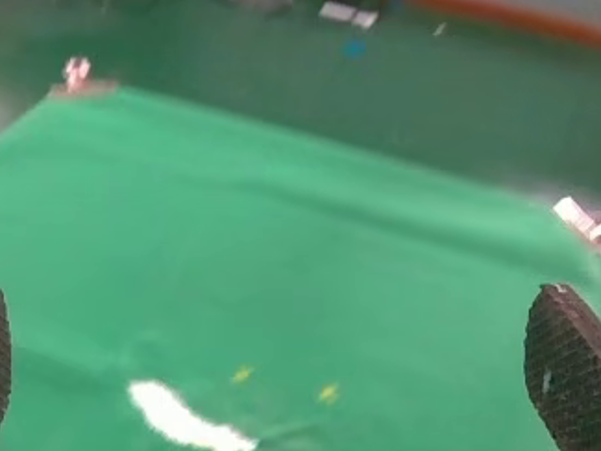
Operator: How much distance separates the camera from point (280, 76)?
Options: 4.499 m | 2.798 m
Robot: 2.798 m
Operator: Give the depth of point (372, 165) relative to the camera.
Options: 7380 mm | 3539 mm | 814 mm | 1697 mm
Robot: 814 mm
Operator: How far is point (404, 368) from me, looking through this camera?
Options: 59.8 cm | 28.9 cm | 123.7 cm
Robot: 59.8 cm
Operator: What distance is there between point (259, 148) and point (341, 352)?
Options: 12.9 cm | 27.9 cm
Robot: 27.9 cm
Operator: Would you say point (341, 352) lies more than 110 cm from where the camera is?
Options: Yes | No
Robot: No
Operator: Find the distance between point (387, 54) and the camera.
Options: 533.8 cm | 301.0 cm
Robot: 301.0 cm
